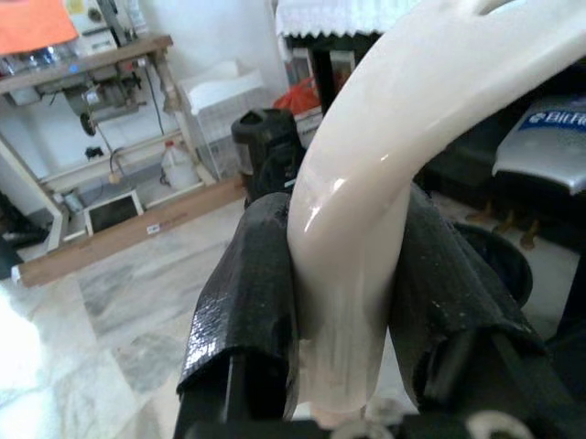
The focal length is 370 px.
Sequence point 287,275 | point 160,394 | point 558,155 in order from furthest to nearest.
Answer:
point 160,394
point 558,155
point 287,275

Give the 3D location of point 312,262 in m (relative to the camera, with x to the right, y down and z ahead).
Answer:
(0.003, 0.009, 0.066)

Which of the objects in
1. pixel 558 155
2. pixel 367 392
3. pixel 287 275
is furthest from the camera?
pixel 558 155

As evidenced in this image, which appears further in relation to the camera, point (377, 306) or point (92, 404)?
point (92, 404)

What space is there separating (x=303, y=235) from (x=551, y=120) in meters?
0.754

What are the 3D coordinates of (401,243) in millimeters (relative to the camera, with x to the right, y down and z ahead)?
(20, 6, 68)

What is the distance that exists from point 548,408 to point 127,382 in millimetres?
1130

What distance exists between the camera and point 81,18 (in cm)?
134.3

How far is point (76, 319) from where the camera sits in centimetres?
124.8

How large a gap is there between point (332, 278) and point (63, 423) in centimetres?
118.0

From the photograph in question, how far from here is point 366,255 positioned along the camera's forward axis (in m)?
0.063

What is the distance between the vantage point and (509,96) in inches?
3.12

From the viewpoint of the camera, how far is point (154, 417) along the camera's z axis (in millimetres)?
901

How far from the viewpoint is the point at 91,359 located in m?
1.091

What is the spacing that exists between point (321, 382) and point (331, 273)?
0.118 feet

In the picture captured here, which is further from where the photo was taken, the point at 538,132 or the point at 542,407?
the point at 538,132

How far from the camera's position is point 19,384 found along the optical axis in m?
1.077

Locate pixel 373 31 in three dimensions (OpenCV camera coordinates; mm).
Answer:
(204, -464, 946)

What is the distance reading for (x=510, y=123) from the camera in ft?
2.374

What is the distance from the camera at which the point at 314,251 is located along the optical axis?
0.064m

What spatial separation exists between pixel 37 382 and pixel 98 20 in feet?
4.057

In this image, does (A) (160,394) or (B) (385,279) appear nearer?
(B) (385,279)
